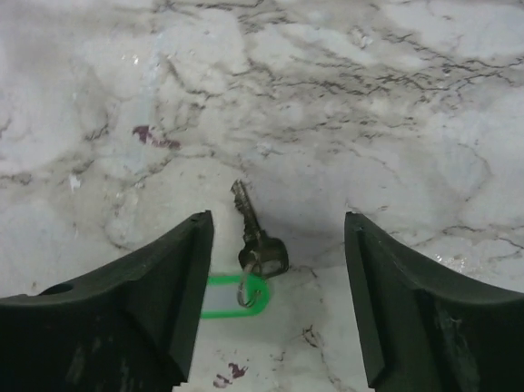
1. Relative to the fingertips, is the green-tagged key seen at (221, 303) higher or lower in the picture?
lower
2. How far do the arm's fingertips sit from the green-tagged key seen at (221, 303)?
69 millimetres
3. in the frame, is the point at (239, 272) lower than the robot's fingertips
yes
